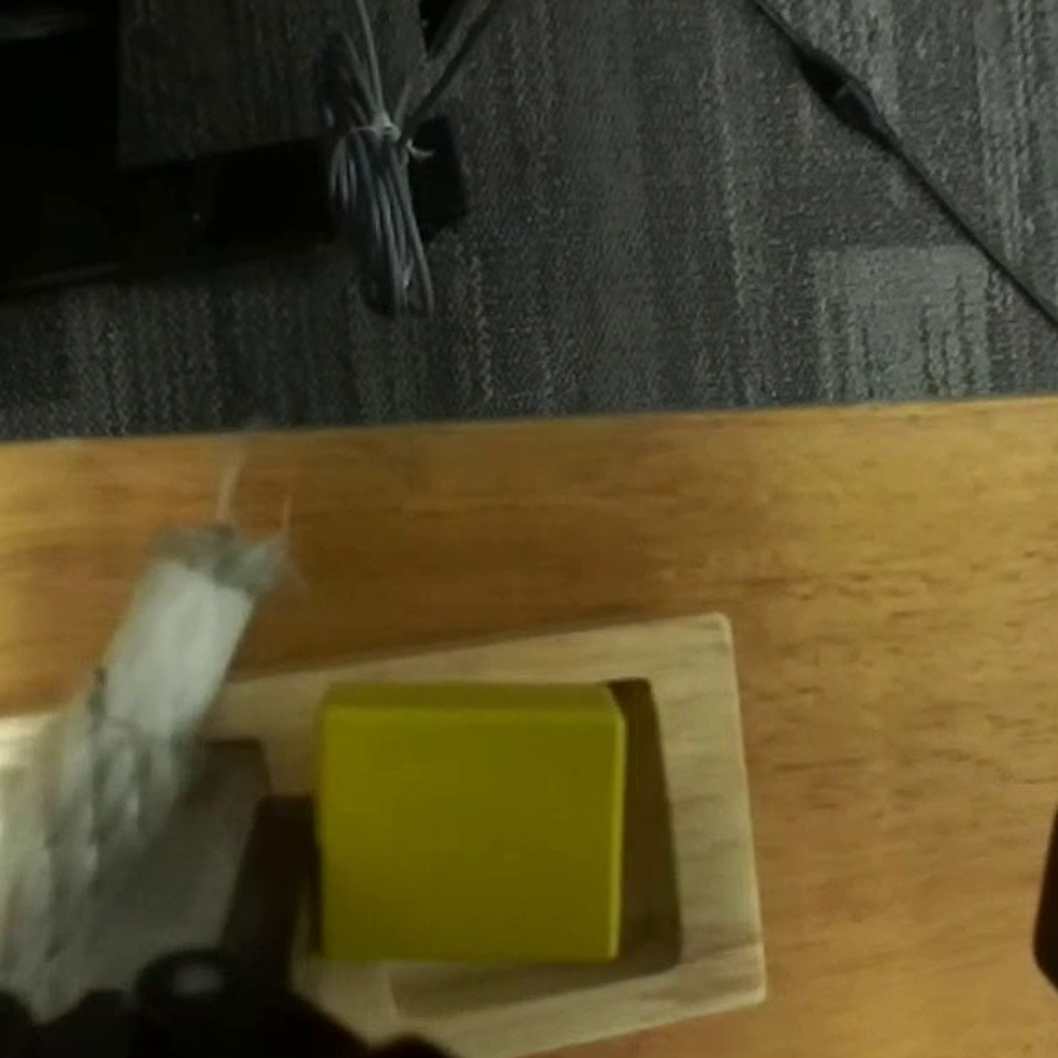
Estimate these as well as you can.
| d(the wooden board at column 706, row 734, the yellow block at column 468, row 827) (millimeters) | 49 |
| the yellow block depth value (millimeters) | 138 |
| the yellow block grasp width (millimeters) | 31 |
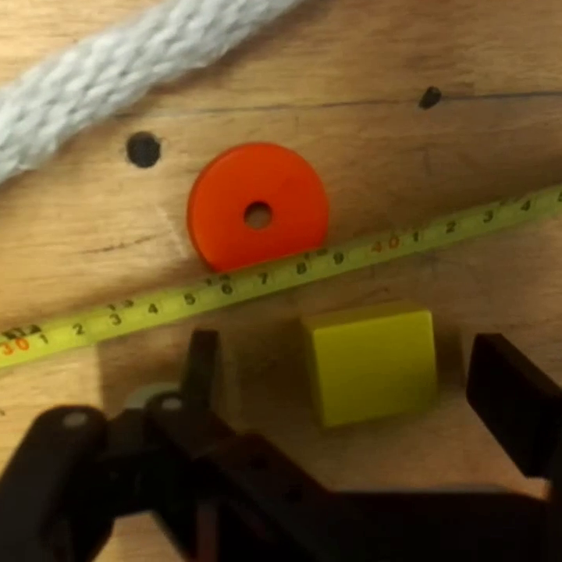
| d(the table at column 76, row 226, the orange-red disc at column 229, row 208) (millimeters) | 43 |
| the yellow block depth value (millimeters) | 148 |
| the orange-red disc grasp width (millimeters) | 36 |
